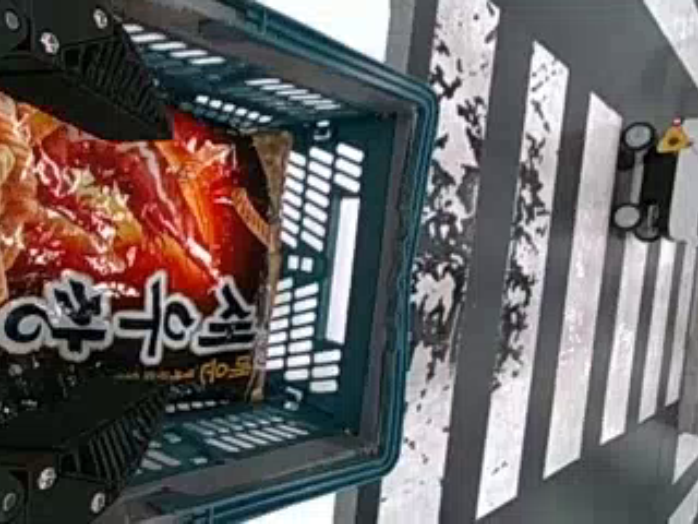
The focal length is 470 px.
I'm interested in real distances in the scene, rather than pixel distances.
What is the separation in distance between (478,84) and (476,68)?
59 millimetres

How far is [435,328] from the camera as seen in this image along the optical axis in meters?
1.841

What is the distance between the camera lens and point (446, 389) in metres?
1.938

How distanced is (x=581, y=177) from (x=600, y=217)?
0.423 meters

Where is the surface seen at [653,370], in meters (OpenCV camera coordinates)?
(2.687, 0.956, 4.203)

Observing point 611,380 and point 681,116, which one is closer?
point 611,380

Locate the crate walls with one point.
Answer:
(374,271)

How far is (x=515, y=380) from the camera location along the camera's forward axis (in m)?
2.366

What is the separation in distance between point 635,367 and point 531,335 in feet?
6.616

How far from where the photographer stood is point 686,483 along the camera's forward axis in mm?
5908

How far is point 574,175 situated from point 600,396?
1631 mm

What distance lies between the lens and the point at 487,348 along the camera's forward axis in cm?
214.2

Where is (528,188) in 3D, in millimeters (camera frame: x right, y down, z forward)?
(859, -350, 2272)

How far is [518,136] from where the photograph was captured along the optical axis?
215.7 cm

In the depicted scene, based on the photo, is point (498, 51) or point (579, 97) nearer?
point (498, 51)

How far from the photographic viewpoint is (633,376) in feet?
12.456

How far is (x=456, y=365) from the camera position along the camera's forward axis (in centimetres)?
198.2

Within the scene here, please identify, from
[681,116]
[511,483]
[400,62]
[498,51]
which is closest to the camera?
[400,62]

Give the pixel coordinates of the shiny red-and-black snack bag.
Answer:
(129, 219)
